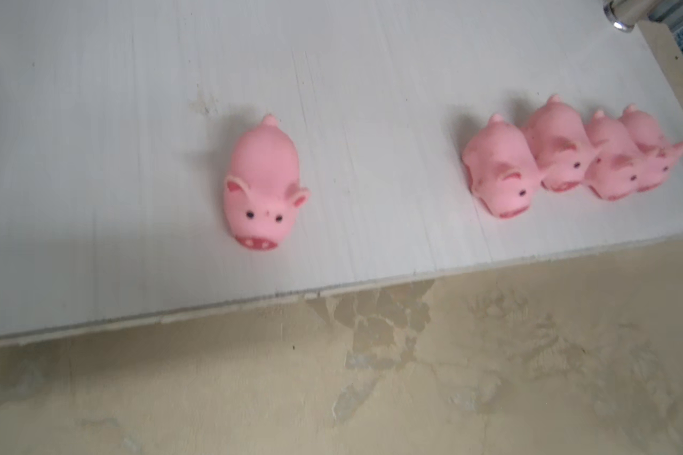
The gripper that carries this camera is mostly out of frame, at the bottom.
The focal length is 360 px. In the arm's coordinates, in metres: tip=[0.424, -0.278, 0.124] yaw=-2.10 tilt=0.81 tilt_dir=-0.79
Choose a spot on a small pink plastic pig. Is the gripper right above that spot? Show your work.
Small pink plastic pig: at (266, 194)
Going straight down, the gripper lands at: (248, 404)
Gap right in the image ≈ -0.007 m (measured in the arm's xy plane; from this camera angle, the point appears right of the landing spot)
Gap up in the image ≈ 0.077 m
Image right, in the arm's axes = (cos(yaw), sin(yaw)) = (cos(-2.10), sin(-2.10)) = (-0.505, -0.863)
Image up, in the arm's axes = (-sin(yaw), cos(yaw)) = (0.863, -0.505)
Move = gap right × image right + gap up × image up = -0.007 × (-0.505, -0.863) + 0.077 × (0.863, -0.505) = (0.070, -0.033) m
Target = tip + move = (0.424, -0.278) + (0.070, -0.033) = (0.494, -0.311) m
Length of the move = √(0.070² + (-0.033)²) = 0.077 m
Lined up (within 0.02 m)? 0.077 ≥ 0.02, so no
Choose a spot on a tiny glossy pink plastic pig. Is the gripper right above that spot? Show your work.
Tiny glossy pink plastic pig: at (611, 177)
Going straight down, the gripper lands at: (248, 404)
Gap right in the image ≈ 0.200 m
Gap up in the image ≈ 0.117 m
Image right, in the arm's axes = (cos(yaw), sin(yaw)) = (cos(-2.10), sin(-2.10)) = (-0.505, -0.863)
Image up, in the arm's axes = (-sin(yaw), cos(yaw)) = (0.863, -0.505)
Move = gap right × image right + gap up × image up = 0.200 × (-0.505, -0.863) + 0.117 × (0.863, -0.505) = (0.000, -0.232) m
Target = tip + move = (0.424, -0.278) + (0.000, -0.232) = (0.424, -0.510) m
Length of the move = √(0.000² + (-0.232)²) = 0.232 m
Lined up (within 0.02 m)? 0.232 ≥ 0.02, so no
